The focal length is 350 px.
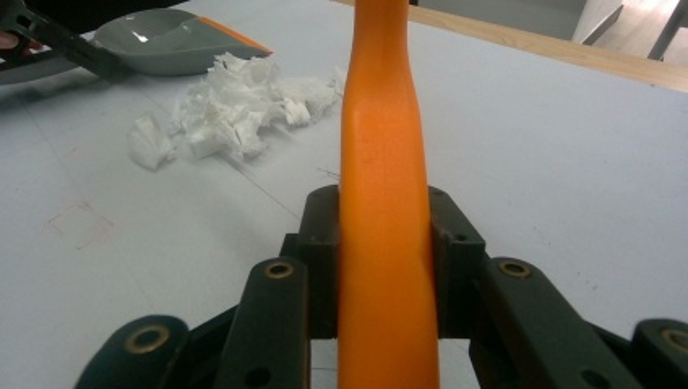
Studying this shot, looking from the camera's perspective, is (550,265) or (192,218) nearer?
(550,265)

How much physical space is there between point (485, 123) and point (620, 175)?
0.317 feet

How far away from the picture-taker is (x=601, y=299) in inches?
6.96

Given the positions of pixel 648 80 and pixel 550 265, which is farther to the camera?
pixel 648 80

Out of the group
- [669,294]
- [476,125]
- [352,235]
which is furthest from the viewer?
[476,125]

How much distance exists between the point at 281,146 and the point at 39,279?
17.1cm

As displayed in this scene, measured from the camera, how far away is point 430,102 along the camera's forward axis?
30.7 centimetres

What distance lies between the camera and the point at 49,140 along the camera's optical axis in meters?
0.303

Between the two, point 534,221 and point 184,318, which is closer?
point 184,318

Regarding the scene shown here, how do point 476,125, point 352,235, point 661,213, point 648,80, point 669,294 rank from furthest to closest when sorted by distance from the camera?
1. point 648,80
2. point 476,125
3. point 661,213
4. point 669,294
5. point 352,235

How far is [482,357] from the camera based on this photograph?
0.072 metres

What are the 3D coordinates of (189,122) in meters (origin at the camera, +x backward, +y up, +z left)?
(-0.278, 0.057, 0.122)

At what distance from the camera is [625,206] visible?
0.710ft

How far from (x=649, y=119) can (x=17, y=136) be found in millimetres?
528

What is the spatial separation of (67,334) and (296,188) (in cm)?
14.8

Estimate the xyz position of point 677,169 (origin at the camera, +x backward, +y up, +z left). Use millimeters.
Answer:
(-236, 17, -225)

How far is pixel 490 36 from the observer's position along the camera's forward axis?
0.435 meters

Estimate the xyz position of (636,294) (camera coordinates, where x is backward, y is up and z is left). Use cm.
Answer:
(-17.7, -5.1, -14.9)

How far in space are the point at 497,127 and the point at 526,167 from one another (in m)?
0.049

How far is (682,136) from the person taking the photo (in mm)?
257

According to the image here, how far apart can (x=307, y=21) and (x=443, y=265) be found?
454mm

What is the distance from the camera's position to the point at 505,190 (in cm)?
23.2

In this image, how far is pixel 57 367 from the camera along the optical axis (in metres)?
0.168
